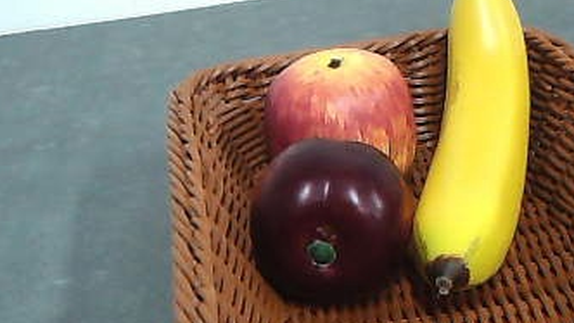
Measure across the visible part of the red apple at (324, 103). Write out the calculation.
Physical size ≈ 6.7 cm
Edges: (266, 95), (412, 116)
Apparent size = √((412 − 266)² + (116 − 95)²) = 148 px
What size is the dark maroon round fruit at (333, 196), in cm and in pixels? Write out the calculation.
Physical size ≈ 6.4 cm
Edges: (323, 302), (339, 140)
Apparent size = √((339 − 323)² + (302 − 140)²) = 163 px
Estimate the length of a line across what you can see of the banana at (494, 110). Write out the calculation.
Physical size ≈ 3.6 cm
Edges: (446, 105), (528, 115)
Apparent size = √((528 − 446)² + (115 − 105)²) = 83 px
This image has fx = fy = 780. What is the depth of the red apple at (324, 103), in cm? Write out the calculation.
Depth = focal length × physical size ÷ apparent size = 780 × 6.7 ÷ 148 = 35.3 cm
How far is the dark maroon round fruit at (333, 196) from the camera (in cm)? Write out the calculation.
Depth = focal length × physical size ÷ apparent size = 780 × 6.4 ÷ 163 = 30.6 cm
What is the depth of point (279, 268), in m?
0.30
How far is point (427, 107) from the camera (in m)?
0.40
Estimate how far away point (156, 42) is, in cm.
64.2
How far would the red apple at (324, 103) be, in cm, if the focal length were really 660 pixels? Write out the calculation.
Depth = focal length × physical size ÷ apparent size = 660 × 6.7 ÷ 148 = 29.9 cm
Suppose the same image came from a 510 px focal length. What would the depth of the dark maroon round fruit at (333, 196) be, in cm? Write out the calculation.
Depth = focal length × physical size ÷ apparent size = 510 × 6.4 ÷ 163 = 20.0 cm
